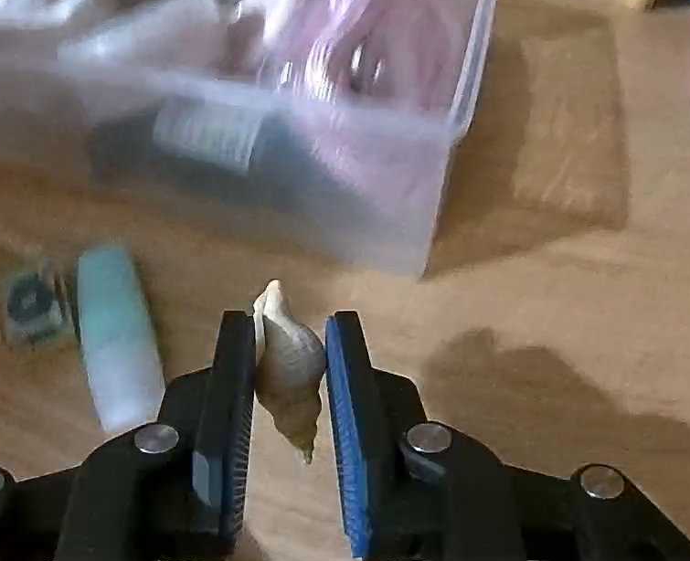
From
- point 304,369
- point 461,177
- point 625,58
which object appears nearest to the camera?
point 304,369

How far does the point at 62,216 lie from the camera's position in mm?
217

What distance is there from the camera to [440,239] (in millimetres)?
203

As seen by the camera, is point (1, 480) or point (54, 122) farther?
point (54, 122)

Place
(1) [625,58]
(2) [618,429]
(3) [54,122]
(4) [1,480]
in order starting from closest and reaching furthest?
1. (4) [1,480]
2. (2) [618,429]
3. (3) [54,122]
4. (1) [625,58]

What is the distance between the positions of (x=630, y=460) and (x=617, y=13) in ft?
0.872

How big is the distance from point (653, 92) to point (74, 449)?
29.6 cm

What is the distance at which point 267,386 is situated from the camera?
4.60 inches

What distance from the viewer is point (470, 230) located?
20.5 cm

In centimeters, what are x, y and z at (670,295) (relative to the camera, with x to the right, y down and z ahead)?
(11.9, 1.0, 18.3)

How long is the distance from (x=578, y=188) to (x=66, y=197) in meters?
0.216

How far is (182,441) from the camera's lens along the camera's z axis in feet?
0.260

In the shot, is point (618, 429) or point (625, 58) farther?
point (625, 58)

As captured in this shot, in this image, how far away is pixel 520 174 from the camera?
0.722 feet

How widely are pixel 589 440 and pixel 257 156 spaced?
5.31 inches

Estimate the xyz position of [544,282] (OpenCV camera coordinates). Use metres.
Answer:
(0.070, 0.002, 0.190)

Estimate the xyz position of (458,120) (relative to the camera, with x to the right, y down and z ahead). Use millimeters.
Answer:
(28, -38, 132)

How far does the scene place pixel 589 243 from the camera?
0.199 meters

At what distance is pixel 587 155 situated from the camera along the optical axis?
0.733ft

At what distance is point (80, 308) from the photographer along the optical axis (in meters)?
0.178

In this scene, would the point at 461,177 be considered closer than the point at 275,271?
No

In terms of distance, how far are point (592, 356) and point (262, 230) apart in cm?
12.3

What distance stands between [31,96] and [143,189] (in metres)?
0.057
